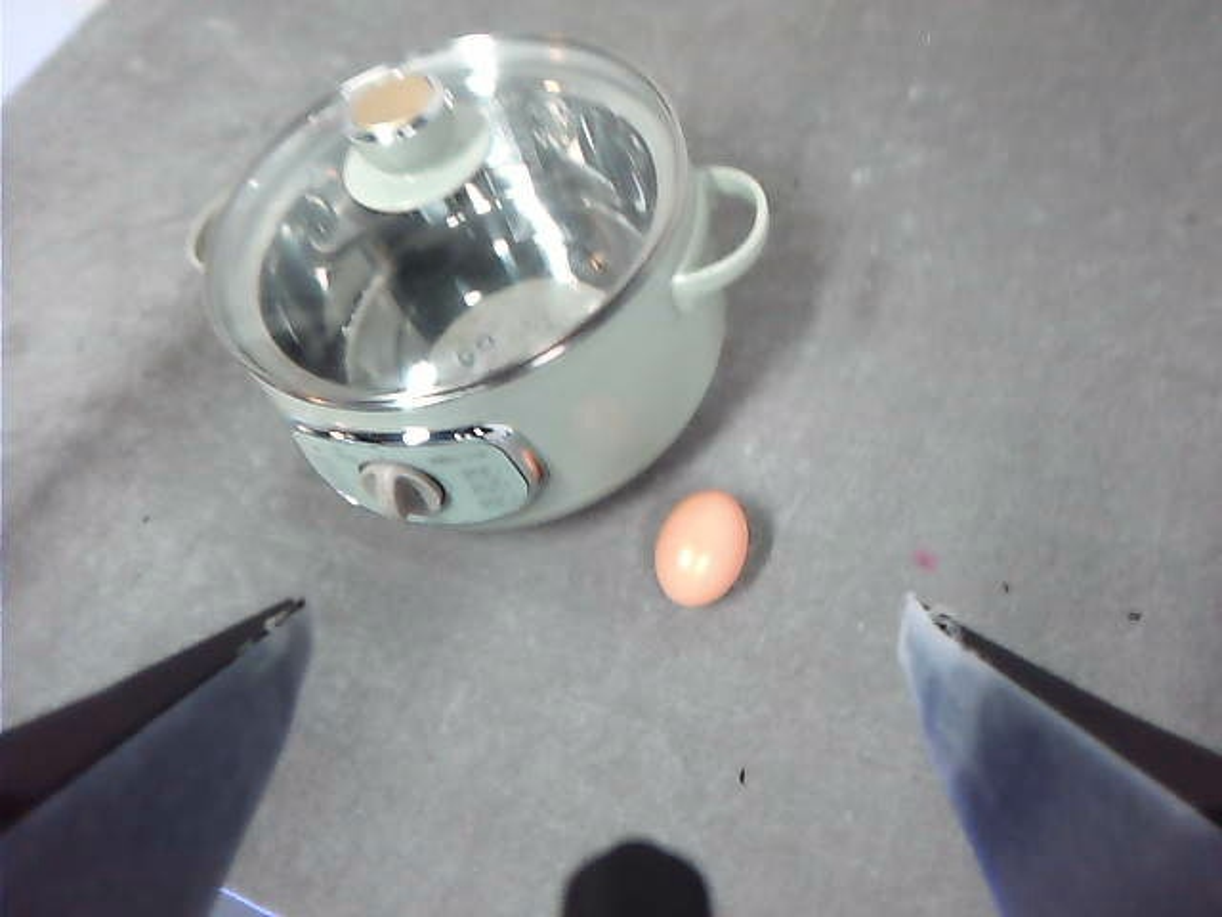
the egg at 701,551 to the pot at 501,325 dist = 7.8 inches
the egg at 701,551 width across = 1.7 inches
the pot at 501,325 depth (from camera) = 20.1 inches
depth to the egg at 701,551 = 15.7 inches
